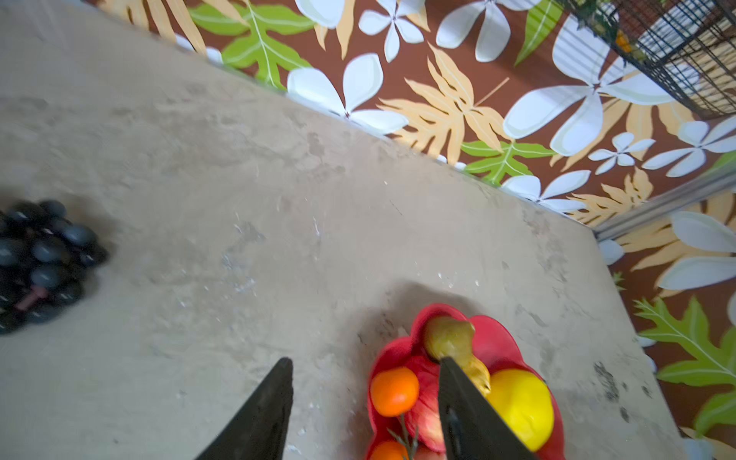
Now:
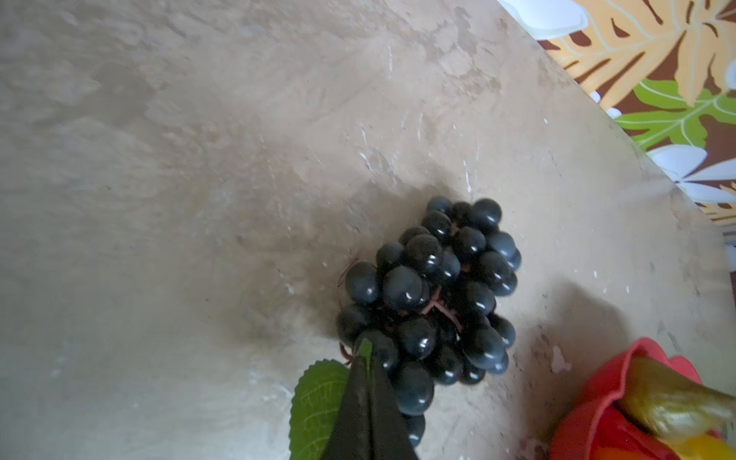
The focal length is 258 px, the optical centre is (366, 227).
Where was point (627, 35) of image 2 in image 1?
[434, 122]
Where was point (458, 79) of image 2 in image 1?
[309, 172]
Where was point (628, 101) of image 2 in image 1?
[463, 156]
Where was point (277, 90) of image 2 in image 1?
[180, 201]
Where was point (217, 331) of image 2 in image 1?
[135, 329]
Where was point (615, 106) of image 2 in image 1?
[459, 161]
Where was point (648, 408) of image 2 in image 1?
[432, 345]
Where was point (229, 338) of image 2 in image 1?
[142, 332]
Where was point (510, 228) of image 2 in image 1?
[353, 254]
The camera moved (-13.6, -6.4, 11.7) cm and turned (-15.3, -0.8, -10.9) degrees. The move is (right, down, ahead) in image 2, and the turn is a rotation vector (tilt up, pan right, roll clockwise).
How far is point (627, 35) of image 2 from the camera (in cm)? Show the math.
Match in image 1: (434, 122)
Lens distortion: small, but non-square pixels can throw off triangulation
Depth ≈ 31.4 cm
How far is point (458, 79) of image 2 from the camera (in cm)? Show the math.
Match in image 1: (309, 172)
Lens distortion: small, but non-square pixels can throw off triangulation
Depth ≈ 23.2 cm
